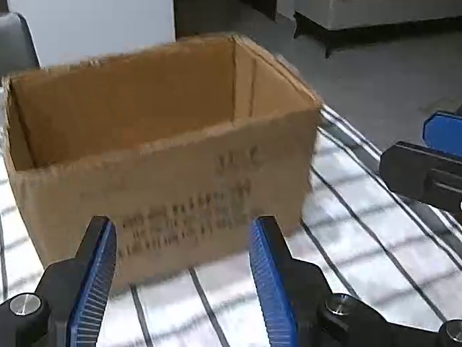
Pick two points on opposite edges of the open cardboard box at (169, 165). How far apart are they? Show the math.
Real span ~ 20.1 cm
Opposite edges: (145, 48), (190, 267)
Apparent span = sqrt((190 - 145)**2 + (267 - 48)**2) = 224 px
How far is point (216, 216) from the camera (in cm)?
31.8
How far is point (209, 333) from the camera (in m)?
0.298
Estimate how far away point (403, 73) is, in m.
2.189
